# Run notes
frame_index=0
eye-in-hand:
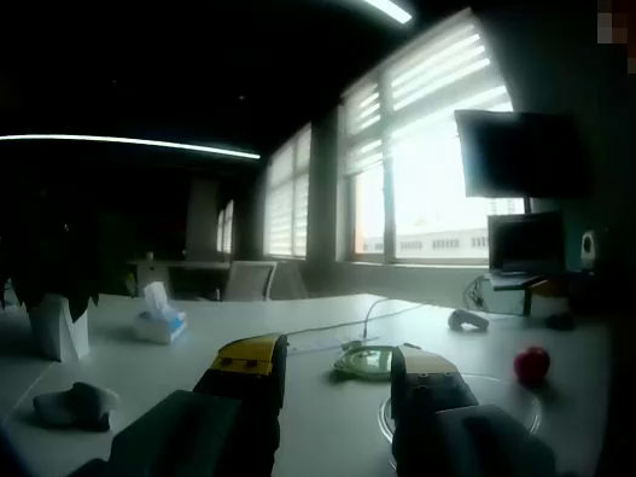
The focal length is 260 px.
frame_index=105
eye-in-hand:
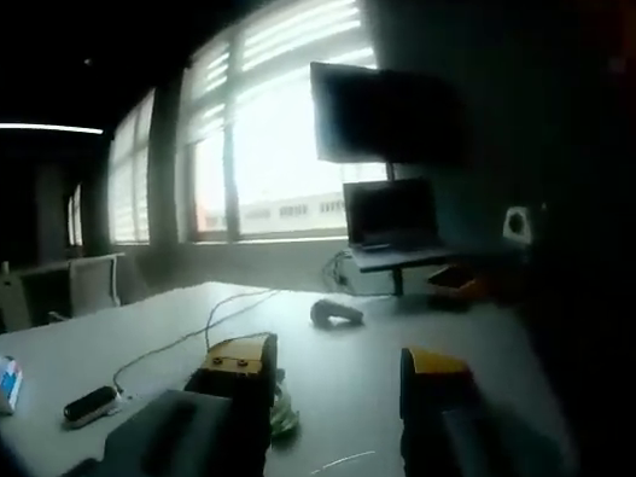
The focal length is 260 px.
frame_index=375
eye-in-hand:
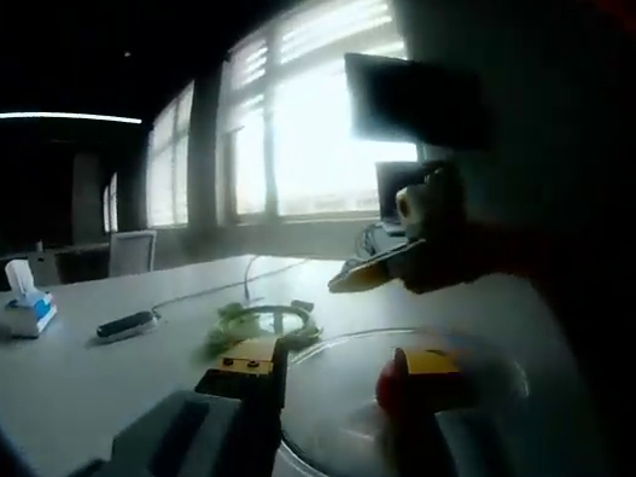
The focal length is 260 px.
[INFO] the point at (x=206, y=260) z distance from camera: 8 ft.
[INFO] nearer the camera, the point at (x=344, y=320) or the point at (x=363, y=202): The point at (x=344, y=320).
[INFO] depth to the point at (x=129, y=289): 2 ft.
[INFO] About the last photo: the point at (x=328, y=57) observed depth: 5 ft.
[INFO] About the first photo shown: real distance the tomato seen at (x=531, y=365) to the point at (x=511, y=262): 2 ft.
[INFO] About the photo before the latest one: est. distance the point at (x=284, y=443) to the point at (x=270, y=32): 7 ft.
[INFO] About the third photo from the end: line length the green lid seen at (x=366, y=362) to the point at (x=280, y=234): 11 ft.
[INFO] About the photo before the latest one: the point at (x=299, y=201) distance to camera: 5 ft.
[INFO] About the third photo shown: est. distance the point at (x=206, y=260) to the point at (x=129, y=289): 6 ft.
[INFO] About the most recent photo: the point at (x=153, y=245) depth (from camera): 5 ft.
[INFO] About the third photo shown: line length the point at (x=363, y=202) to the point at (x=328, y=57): 4 ft.
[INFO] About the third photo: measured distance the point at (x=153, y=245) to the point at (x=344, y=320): 6 ft.
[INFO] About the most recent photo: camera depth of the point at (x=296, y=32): 5 ft.
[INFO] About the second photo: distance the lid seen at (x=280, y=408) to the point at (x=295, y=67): 6 ft.
